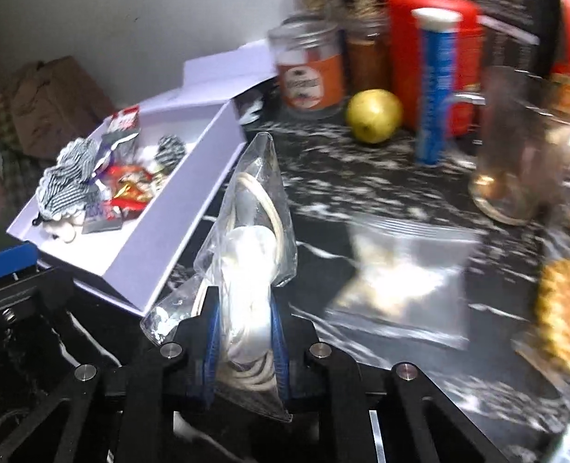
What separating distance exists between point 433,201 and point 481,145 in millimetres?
66

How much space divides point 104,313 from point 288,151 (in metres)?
0.242

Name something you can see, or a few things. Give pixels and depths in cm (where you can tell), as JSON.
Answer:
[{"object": "black marble counter", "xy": [344, 191], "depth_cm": 24.6}, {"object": "lemon", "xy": [373, 115], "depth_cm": 24.9}, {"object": "clear bag", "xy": [252, 255]}, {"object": "white box", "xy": [178, 222], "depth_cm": 22.4}]

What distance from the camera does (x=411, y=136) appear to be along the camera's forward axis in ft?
0.923

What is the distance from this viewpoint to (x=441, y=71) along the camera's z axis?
0.563ft

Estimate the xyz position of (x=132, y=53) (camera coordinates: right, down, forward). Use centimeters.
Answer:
(-41.9, -51.0, 60.9)

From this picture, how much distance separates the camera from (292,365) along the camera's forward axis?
0.247 ft

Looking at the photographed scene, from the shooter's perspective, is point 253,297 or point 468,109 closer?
point 253,297

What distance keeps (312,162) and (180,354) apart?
0.239m

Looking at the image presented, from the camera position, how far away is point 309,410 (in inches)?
2.69

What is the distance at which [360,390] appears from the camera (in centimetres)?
6.2

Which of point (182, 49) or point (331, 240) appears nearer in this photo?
point (331, 240)

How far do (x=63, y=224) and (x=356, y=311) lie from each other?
0.314m

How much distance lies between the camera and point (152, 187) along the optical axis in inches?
10.46

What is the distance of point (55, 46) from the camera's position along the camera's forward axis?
65.0 centimetres

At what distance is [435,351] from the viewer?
0.490 feet

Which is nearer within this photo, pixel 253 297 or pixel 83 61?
pixel 253 297

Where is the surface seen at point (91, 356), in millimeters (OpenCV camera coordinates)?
(-151, 104, 175)
